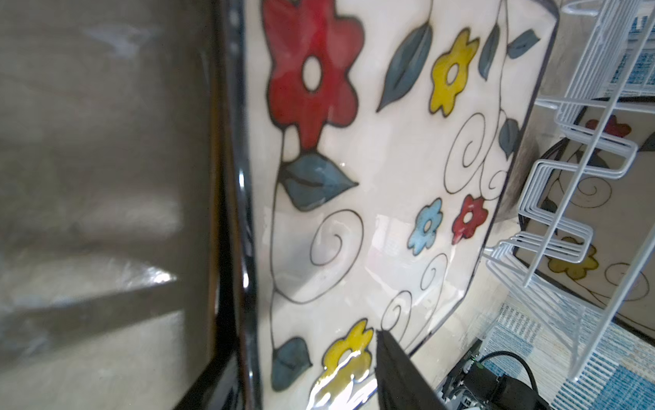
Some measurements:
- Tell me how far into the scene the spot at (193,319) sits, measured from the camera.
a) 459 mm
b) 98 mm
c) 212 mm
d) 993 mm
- b
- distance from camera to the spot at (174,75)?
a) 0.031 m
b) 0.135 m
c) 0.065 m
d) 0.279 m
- c
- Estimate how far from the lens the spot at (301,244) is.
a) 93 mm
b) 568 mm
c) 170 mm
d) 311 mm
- a
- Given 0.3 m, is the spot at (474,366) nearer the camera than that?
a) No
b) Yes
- a
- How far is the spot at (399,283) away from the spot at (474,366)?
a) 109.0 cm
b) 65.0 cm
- b
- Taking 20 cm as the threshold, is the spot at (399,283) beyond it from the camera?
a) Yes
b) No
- b
